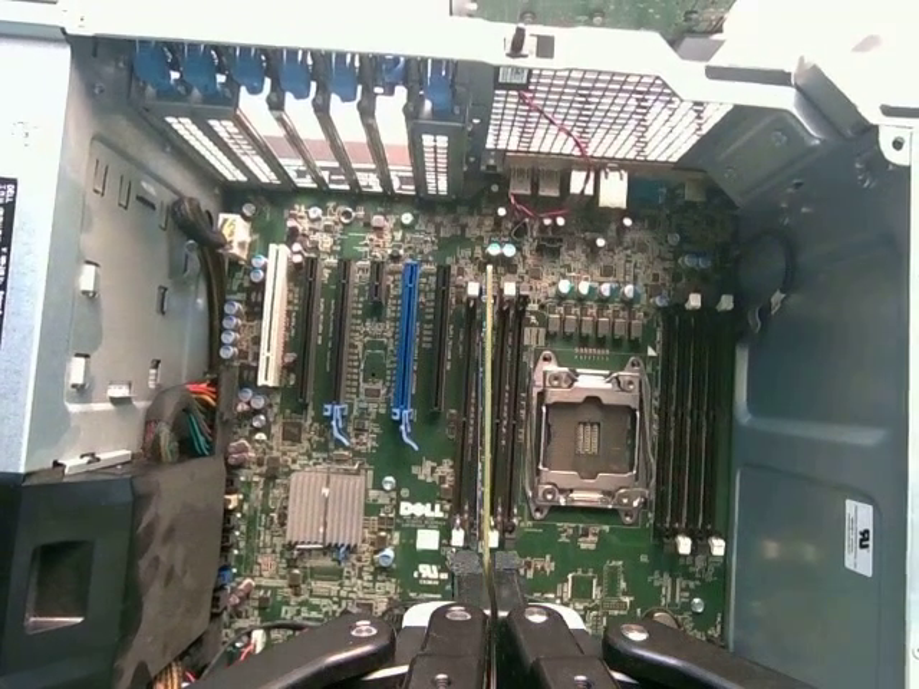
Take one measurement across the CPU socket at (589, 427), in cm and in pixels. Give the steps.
Physical size ≈ 8.5 cm
Edges: (586, 507), (592, 371)
Size in pixels = √((592 − 586)² + (507 − 371)²) = 136 px
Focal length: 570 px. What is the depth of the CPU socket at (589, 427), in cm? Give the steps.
Distance from the camera = focal length × physical size ÷ size in pixels = 570 × 8.5 ÷ 136 = 35.6 cm
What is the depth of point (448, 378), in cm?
35.7
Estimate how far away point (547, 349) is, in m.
0.360
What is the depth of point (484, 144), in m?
0.323
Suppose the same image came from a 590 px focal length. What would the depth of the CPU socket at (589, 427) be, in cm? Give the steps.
Distance from the camera = focal length × physical size ÷ size in pixels = 590 × 8.5 ÷ 136 = 36.9 cm
